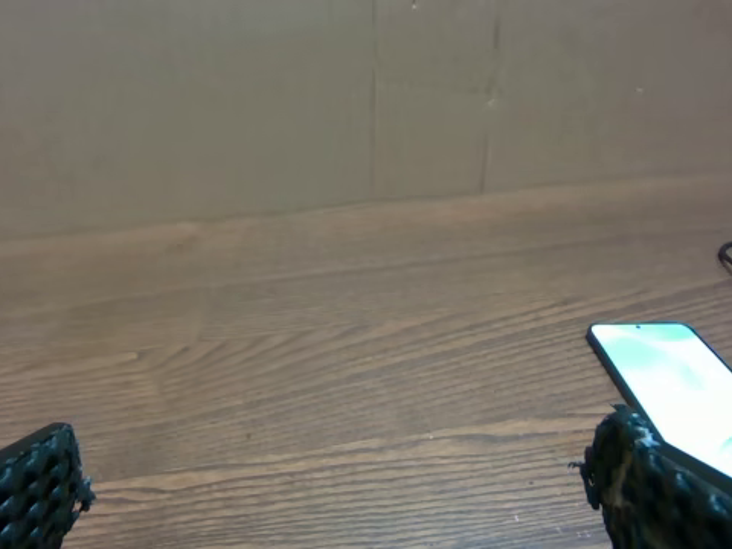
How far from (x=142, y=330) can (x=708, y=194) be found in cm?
66.9

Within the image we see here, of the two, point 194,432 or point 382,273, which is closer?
point 194,432

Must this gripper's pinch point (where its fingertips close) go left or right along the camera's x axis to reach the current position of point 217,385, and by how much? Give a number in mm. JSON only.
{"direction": "left", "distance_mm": 97}

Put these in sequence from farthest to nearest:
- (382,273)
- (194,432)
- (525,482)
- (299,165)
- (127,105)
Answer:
(299,165), (127,105), (382,273), (194,432), (525,482)

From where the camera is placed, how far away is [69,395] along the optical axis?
1.086ft

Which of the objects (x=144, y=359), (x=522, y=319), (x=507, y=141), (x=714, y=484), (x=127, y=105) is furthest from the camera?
(x=507, y=141)

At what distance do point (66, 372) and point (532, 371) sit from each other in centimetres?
34.1

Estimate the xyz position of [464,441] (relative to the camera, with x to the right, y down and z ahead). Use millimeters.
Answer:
(59, 101, 304)

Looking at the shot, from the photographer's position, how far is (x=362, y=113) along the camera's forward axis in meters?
0.583

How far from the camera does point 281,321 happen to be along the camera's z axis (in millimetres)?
411

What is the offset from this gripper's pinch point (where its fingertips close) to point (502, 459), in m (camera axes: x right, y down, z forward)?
(0.087, 0.073, 0.198)

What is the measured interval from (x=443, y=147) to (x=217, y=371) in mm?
408

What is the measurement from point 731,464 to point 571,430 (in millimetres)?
79

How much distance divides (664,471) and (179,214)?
58.6 centimetres

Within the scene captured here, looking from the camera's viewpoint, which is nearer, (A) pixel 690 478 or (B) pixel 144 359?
(A) pixel 690 478

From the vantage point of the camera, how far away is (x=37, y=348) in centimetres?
37.6

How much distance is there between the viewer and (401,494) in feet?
0.889

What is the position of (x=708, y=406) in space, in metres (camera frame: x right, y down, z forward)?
(0.210, 0.081, 0.322)

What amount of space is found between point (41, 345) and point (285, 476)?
247 mm

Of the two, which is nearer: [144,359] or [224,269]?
[144,359]

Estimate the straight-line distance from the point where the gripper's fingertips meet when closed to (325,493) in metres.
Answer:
0.196

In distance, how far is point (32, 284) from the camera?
463 mm

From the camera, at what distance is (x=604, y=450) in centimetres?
9.4

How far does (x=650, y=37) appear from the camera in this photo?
2.032 feet

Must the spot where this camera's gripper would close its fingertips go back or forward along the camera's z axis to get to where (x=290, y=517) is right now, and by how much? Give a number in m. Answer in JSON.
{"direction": "forward", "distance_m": 0.163}

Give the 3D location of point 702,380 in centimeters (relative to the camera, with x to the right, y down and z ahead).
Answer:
(22.0, 7.0, 34.2)

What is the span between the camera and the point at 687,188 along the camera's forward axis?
658 mm
